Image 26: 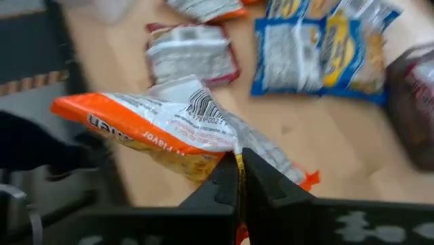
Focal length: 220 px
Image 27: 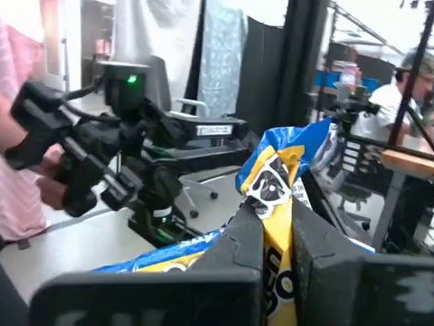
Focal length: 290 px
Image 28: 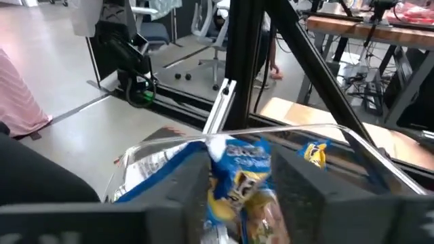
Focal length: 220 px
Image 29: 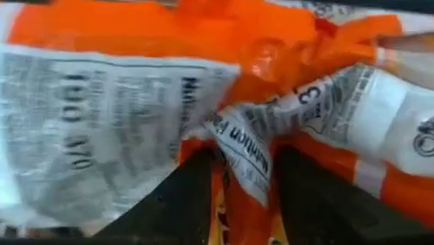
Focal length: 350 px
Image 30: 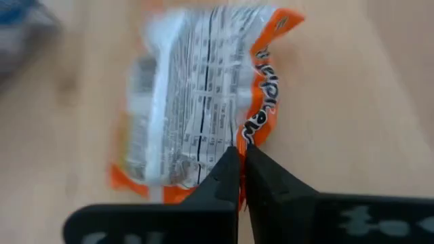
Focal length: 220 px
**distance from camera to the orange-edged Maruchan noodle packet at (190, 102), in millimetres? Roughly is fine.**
122 mm

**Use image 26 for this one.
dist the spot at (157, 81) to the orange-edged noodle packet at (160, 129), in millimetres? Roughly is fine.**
246 mm

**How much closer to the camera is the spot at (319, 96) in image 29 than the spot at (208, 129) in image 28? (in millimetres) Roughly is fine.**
207 mm

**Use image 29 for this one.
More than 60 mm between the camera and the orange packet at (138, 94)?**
Yes

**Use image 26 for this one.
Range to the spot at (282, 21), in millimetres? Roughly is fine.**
374 mm

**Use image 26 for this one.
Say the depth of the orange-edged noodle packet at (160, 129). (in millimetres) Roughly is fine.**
98 mm

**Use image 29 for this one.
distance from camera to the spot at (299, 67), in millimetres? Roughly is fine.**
87 mm

